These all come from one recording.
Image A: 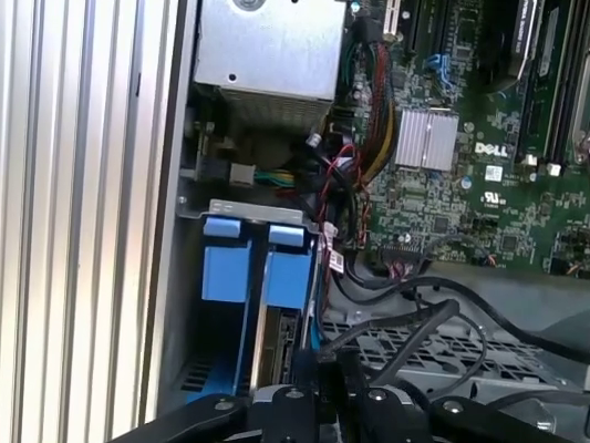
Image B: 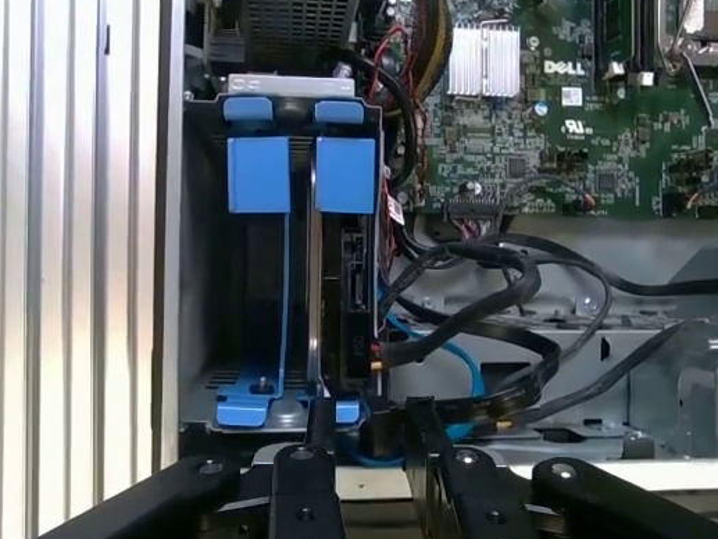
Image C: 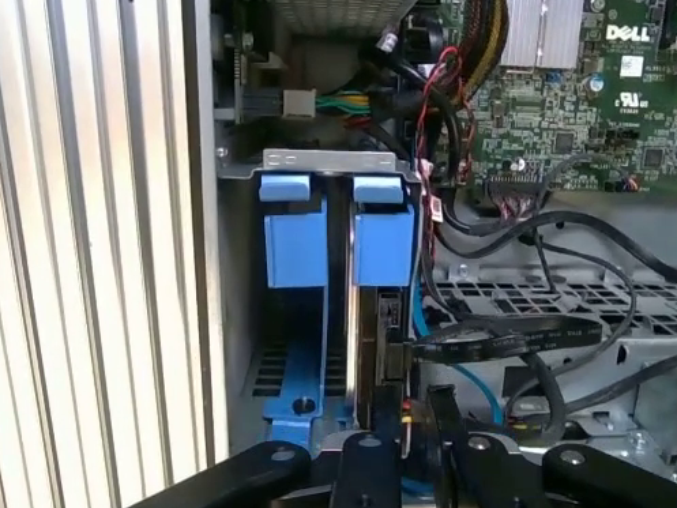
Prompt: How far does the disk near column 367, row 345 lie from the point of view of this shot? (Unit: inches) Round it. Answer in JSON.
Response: {"estimate_in": 8}

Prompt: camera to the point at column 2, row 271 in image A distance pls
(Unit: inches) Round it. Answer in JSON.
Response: {"estimate_in": 14}

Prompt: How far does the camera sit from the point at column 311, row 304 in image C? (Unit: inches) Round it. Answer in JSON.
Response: {"estimate_in": 13}

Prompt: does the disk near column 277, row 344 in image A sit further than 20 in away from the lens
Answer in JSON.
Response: {"estimate": false}

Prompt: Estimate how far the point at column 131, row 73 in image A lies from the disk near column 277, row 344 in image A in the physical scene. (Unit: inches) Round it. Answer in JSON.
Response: {"estimate_in": 10}

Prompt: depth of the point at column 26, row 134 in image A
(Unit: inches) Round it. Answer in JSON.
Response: {"estimate_in": 13}

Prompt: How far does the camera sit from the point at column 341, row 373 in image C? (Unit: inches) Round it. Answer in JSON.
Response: {"estimate_in": 10}

